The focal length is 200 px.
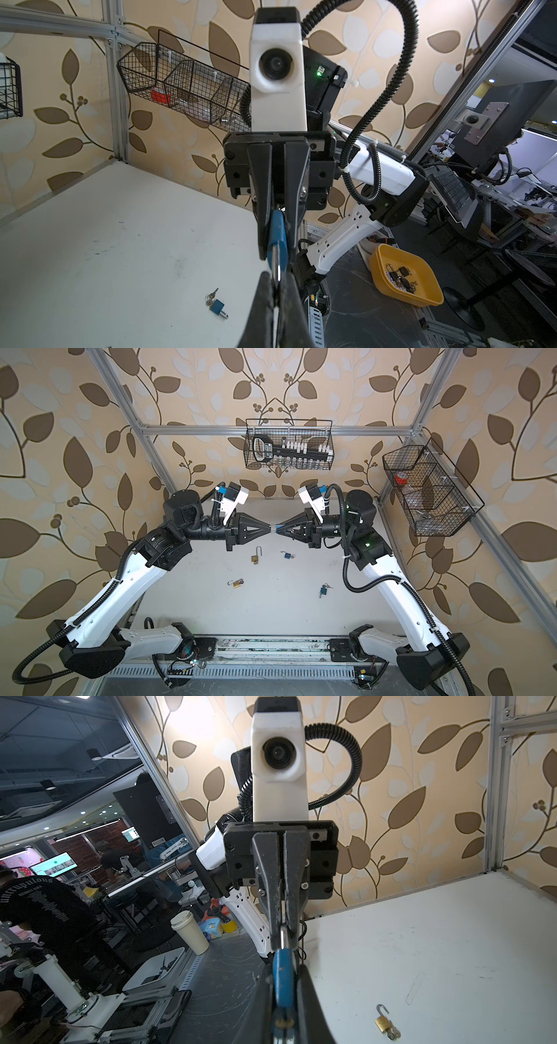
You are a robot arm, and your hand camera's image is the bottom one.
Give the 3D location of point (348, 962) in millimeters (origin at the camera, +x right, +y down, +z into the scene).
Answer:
(192, 279, 601)

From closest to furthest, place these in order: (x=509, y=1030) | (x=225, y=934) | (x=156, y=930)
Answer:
(x=509, y=1030) → (x=225, y=934) → (x=156, y=930)

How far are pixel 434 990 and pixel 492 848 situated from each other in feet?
1.815

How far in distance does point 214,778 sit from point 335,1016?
773 mm

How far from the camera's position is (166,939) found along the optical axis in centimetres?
144.1

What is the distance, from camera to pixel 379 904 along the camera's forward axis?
0.748 metres

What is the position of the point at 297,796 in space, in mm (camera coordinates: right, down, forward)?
(10, -53, 162)

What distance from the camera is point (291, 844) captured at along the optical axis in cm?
14.8

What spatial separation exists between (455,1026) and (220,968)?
70.9 centimetres

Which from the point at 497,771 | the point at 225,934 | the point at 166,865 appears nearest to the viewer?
the point at 497,771

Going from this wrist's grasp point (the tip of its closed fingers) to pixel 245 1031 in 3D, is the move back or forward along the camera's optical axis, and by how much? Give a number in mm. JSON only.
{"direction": "back", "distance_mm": 35}

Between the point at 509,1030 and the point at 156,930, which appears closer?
the point at 509,1030

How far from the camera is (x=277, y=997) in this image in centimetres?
7.2

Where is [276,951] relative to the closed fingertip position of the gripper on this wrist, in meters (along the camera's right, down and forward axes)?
(-0.004, -0.008, 0.009)

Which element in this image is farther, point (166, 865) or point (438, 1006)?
point (166, 865)

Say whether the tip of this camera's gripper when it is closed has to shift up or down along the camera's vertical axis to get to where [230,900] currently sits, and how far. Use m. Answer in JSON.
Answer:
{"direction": "down", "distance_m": 0.034}

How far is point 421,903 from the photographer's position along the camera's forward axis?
679 millimetres

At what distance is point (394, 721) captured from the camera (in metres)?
0.582

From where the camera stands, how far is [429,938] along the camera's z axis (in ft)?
1.861

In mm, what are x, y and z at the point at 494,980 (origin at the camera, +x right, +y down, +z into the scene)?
(463, 241, 434)

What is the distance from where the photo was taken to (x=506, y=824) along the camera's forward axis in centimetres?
63.7

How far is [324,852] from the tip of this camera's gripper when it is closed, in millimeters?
117

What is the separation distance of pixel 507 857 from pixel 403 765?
18.75 inches

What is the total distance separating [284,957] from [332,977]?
0.574 metres

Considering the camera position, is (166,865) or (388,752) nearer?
(388,752)

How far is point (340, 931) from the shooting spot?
71.2cm

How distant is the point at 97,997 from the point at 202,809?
79.9 cm
